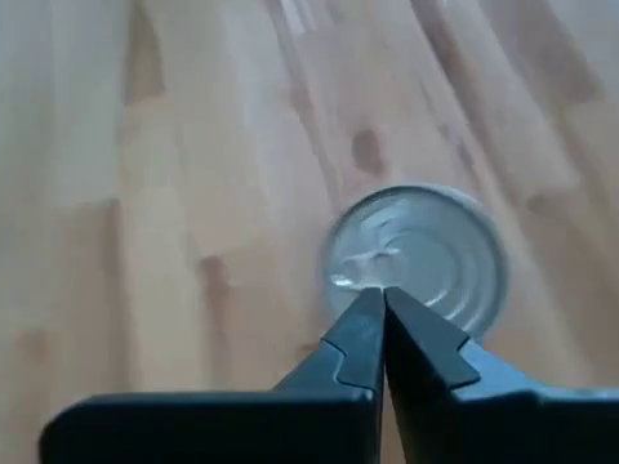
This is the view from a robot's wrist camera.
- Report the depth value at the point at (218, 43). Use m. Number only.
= 0.303
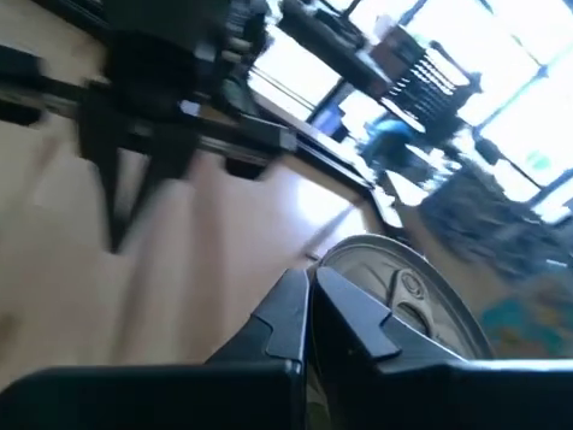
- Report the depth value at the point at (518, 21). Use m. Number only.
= 3.128
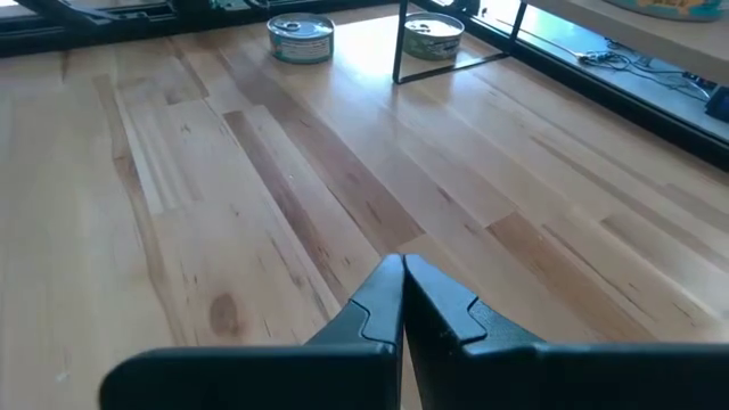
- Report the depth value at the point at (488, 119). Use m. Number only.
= 0.412
